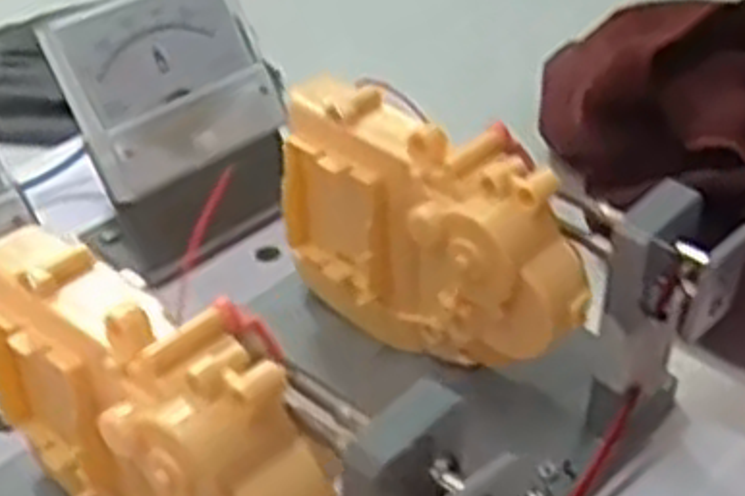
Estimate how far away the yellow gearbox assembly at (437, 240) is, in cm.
33.2
